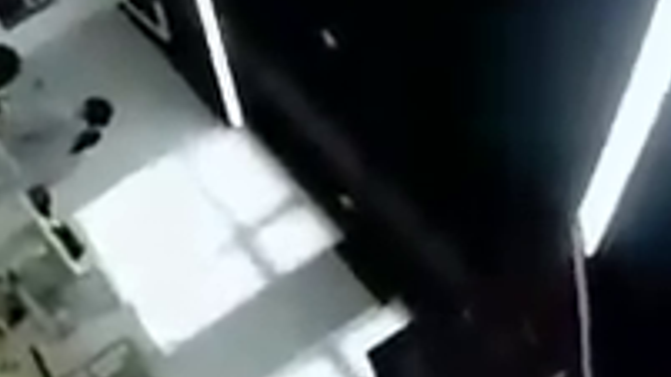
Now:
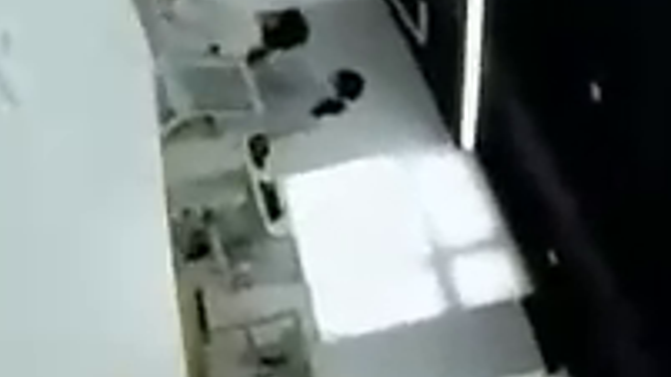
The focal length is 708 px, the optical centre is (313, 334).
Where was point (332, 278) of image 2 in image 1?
[148, 292]
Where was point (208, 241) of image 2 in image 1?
[21, 302]
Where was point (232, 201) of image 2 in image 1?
[32, 255]
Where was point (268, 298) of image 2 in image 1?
[96, 333]
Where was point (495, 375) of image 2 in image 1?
[334, 325]
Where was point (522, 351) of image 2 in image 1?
[352, 294]
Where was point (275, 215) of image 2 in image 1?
[77, 253]
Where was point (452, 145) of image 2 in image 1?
[222, 126]
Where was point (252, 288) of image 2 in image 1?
[77, 330]
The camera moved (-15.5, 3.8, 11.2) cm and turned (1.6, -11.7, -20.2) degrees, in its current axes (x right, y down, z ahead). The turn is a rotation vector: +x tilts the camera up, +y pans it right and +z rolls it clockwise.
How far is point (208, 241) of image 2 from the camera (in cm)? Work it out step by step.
Match in image 1: (21, 302)
Lens distortion: too large to triangulate
Estimated depth ~ 455.2 cm
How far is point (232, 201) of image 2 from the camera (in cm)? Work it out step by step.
Match in image 1: (32, 255)
Lens distortion: too large to triangulate
Estimated depth ~ 469.6 cm
